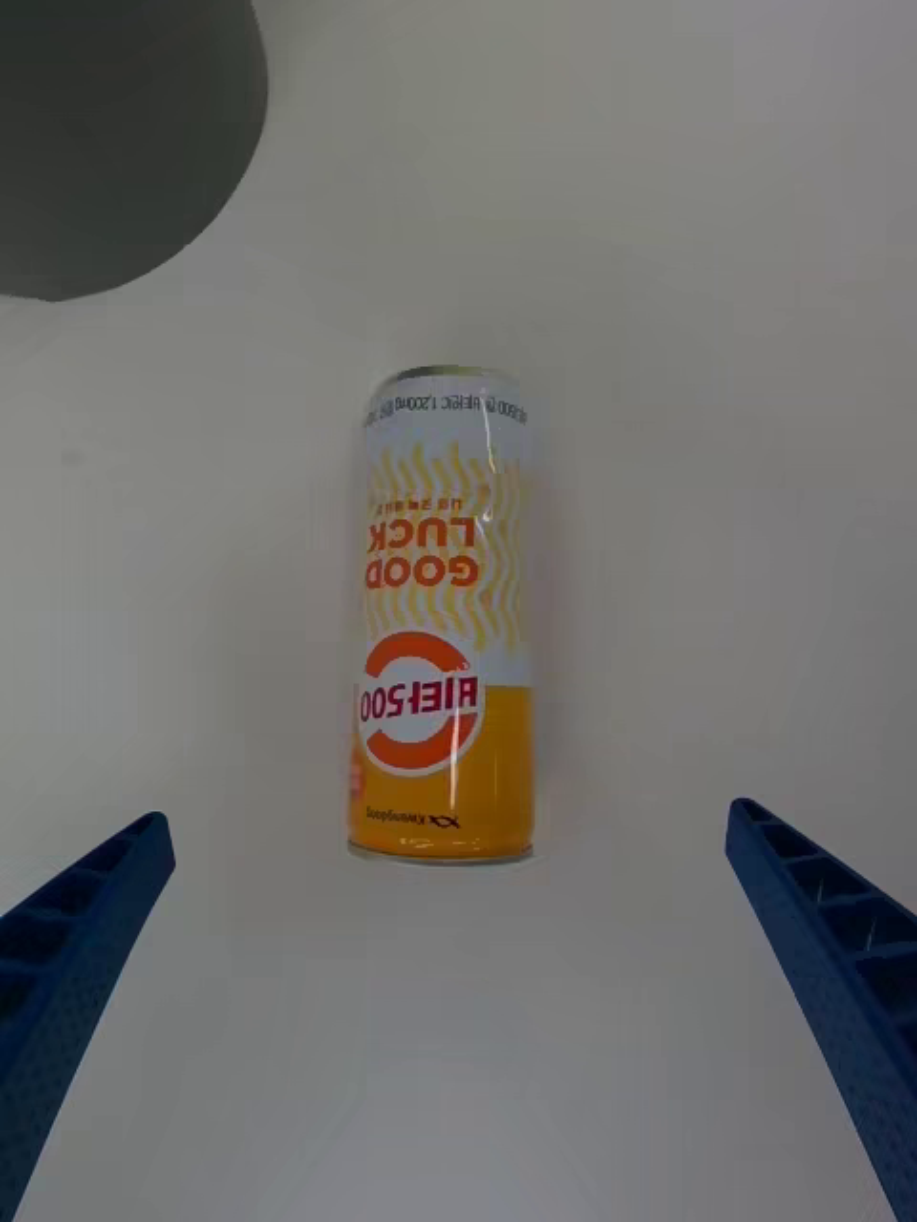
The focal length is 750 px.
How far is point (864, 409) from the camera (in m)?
0.23
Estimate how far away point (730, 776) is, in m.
0.22
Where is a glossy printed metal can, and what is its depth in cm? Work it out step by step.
Position in the image: (447, 615)
Edge pixels: (441, 367), (441, 862)
Span in pixels = 862 - 367 = 495 px
Physical span ≈ 13.1 cm
Distance = focal length · physical span / span in pixels = 750 · 13.1 / 495 = 19.8 cm
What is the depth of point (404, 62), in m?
0.27
